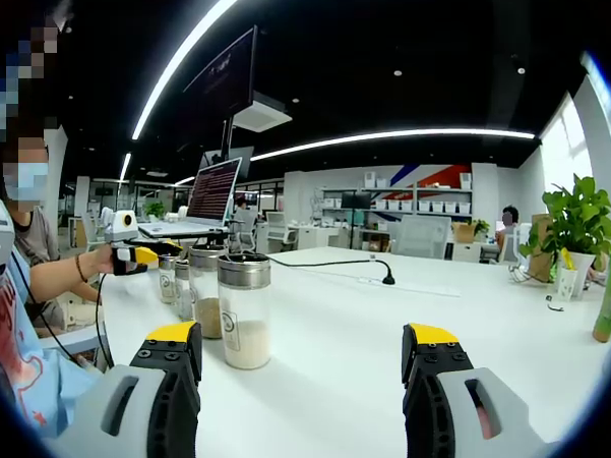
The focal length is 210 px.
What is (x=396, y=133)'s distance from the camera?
3145mm

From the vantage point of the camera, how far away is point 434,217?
4.458 ft

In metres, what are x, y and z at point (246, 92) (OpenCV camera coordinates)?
(-0.176, -0.412, 0.533)

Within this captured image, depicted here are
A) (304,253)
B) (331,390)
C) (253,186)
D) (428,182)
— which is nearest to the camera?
(331,390)

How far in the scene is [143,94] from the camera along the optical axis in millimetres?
2003

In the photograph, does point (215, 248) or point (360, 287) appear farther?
point (360, 287)

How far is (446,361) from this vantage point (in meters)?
0.06

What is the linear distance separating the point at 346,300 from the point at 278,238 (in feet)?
11.58

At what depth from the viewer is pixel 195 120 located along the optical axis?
73.0 centimetres

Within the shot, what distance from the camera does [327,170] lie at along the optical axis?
19.022ft

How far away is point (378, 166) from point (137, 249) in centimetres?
571.9

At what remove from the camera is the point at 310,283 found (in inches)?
21.41

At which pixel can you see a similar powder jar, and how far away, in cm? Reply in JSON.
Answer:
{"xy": [244, 311], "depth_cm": 18.5}

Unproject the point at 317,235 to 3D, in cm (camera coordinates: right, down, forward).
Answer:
(21.1, 11.4, 370.5)

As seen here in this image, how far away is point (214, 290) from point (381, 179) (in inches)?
219.10

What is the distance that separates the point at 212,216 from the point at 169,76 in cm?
235.1

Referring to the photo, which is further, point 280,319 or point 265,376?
point 280,319

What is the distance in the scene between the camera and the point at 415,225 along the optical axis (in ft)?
4.88

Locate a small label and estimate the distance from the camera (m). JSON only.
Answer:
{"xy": [230, 332], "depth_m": 0.185}
